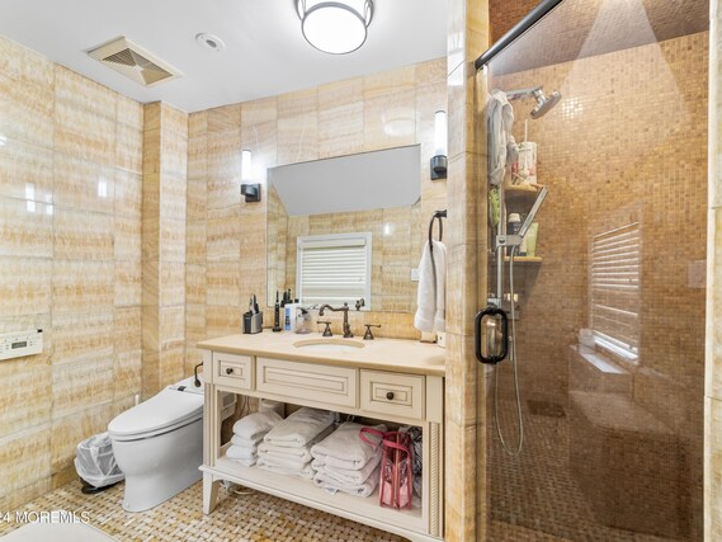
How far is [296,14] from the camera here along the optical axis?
1.51 metres

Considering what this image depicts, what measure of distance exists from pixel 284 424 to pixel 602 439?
1468 mm

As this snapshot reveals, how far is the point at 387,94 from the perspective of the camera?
1.89 metres

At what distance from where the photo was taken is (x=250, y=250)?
2.25 meters

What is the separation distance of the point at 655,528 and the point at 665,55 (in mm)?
1786

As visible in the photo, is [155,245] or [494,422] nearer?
[494,422]

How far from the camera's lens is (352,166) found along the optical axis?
200 centimetres

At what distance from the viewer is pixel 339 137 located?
202 centimetres

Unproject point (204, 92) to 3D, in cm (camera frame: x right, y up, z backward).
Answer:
(-101, 116, -217)

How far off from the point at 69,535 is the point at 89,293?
163cm

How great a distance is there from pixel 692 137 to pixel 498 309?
2.76 feet

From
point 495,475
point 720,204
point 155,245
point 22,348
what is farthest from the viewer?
point 155,245

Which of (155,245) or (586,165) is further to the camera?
(155,245)

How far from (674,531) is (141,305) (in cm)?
303

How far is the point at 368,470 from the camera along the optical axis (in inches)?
58.4

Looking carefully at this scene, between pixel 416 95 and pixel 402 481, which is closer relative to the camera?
pixel 402 481

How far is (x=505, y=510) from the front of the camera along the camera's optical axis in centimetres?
126

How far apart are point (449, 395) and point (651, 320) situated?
89 centimetres

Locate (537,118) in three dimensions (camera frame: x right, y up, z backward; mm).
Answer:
(733, 629, -1344)

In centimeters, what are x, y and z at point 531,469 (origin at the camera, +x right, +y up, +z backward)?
(71, -83, -135)

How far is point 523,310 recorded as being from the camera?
1.36m

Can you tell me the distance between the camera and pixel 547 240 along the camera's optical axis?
1377mm

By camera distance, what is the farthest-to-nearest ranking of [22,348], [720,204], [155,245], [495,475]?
[155,245] → [22,348] → [495,475] → [720,204]
